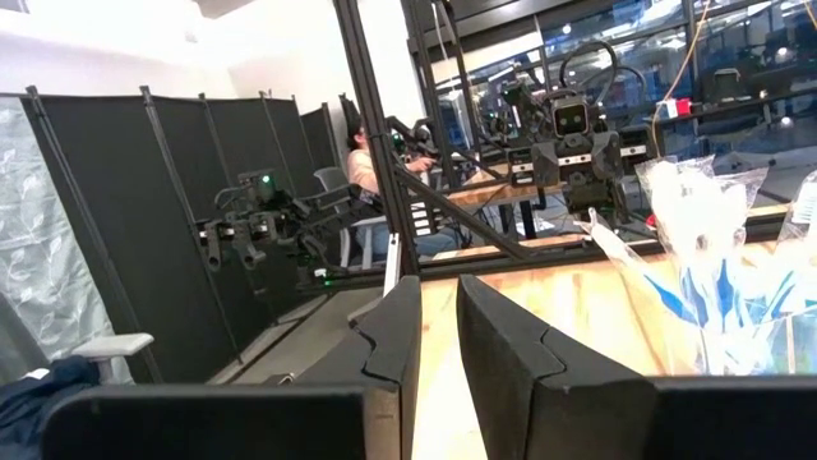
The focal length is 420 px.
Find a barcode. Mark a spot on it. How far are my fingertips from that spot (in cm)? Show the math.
Where the fingertips would meet: pixel (447, 298), depth: about 10.9 cm
Barcode: pixel (807, 199), depth: about 29.7 cm
Forward = object depth - fingertip depth = 29.7 - 10.9 = 18.8 cm
Right of the fingertips: about 27.9 cm
Down from the fingertips: about -3.8 cm
Total distance = sqrt(forward^2 + right^2 + down^2) = sqrt(18.8^2 + 27.9^2 + (-3.8)^2) = 33.9 cm
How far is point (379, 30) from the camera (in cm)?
394.2
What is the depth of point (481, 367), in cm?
8.9
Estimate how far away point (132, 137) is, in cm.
230.0
